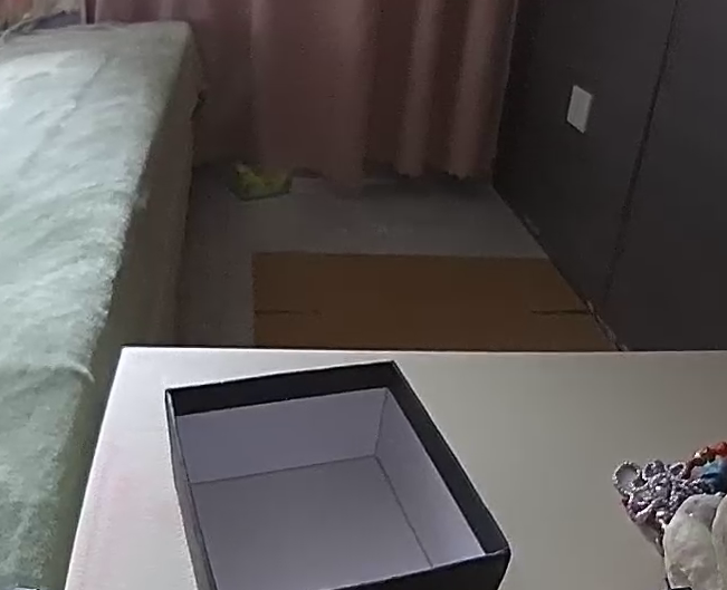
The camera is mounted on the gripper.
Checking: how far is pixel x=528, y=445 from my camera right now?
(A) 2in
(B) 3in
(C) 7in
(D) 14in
(D)
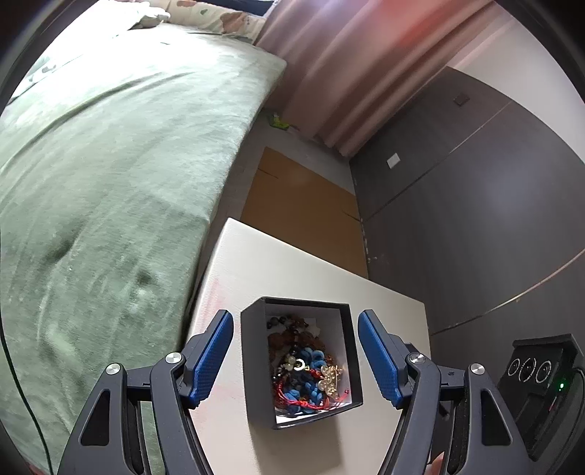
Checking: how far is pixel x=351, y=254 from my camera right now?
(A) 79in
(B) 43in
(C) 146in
(B)
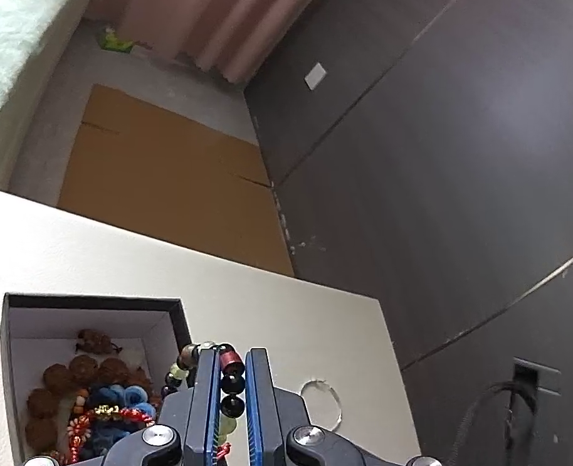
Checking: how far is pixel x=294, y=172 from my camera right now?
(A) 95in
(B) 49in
(B)
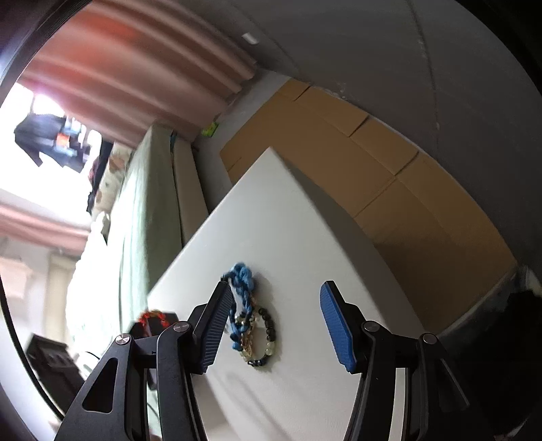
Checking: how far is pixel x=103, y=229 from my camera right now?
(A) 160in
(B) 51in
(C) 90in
(B)
